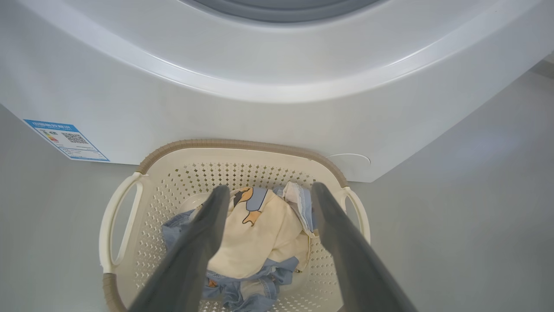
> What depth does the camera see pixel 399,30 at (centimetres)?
18.5cm.
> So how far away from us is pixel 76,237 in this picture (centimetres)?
31.2cm.
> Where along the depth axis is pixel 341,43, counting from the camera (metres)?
0.196m.
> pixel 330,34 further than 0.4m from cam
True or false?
False.
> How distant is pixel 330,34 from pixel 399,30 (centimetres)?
6.0cm.
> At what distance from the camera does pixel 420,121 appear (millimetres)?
271mm.
